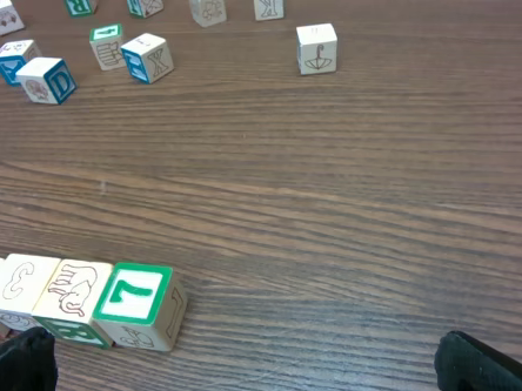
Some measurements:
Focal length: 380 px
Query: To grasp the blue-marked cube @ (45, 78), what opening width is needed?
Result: 42 mm
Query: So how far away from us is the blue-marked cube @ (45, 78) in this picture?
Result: 324 mm
